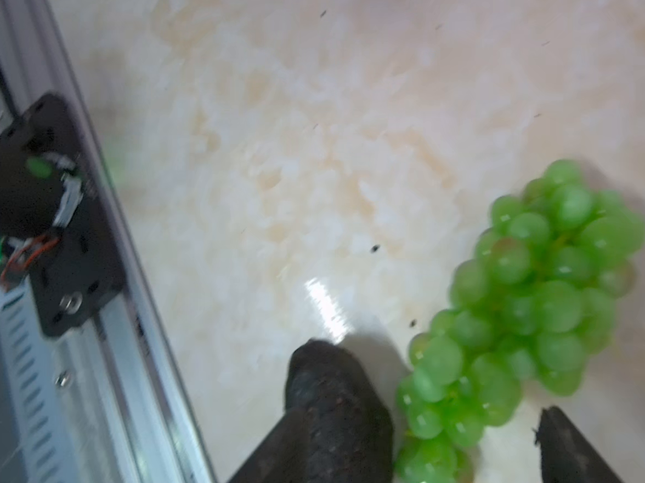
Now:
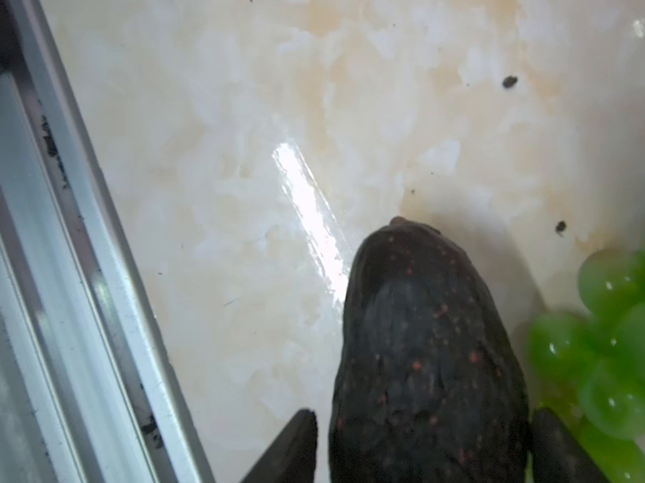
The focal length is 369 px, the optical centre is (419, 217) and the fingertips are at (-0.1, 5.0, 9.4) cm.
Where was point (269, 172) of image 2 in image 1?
[257, 323]
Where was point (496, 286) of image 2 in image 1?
[380, 365]
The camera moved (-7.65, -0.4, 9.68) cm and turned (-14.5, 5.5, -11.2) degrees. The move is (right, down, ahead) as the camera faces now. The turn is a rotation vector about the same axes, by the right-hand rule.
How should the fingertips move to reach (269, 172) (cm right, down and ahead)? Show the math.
Same point in image 1: (257, 323)
Lens distortion: small
Corrected for the turn = (257, 323) rotated by (14.5, -5.5, 11.2) degrees = (209, 193)
Parallax in x = 209 - 269 = -60 px
Pixels from centre = 209 - 419 = -210 px
Depth = (focal length * move right - pixels from centre * move ahead) / parallax = (369 * (-7.65) - (-210) * 9.68) / (-60) = (-2822.85 - (-2032.8)) / (-60) = -790.05 / (-60) = 13.2 cm
Right of the camera = (x - centre x) * depth / focal length = (269 - 419) * 13.2 / 369 = -5.4 cm
Down from the camera = (y - centre y) * depth / focal length = (172 - 217) * 13.2 / 369 = -1.6 cm
From the fingertips = (right, down, depth) - fingertips = (-5.4, -1.6, 13.2) - (-0.1, 5.0, 9.4) = (-5.3, -6.6, 3.8) cm
Between the fingers? no
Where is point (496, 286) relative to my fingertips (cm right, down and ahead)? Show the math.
Same point in image 1: (380, 365)
Lens distortion: small
Corrected for the turn = (380, 365) rotated by (14.5, -5.5, 11.2) degrees = (329, 254)
Parallax in x = 329 - 496 = -167 px
Pixels from centre = 329 - 419 = -90 px
Depth = (focal length * move right - pixels from centre * move ahead) / parallax = (369 * (-7.65) - (-90) * 9.68) / (-167) = (-2822.85 - (-871.2)) / (-167) = -1951.65 / (-167) = 11.7 cm
Right of the camera ≈ 2.5 cm
Down from the camera ≈ 2.0 cm
From the fingertips = (right, down, depth) - fingertips = (2.5, 2.0, 11.7) - (-0.1, 5.0, 9.4) = (2.6, -3.0, 2.3) cm
Between the fingers? no
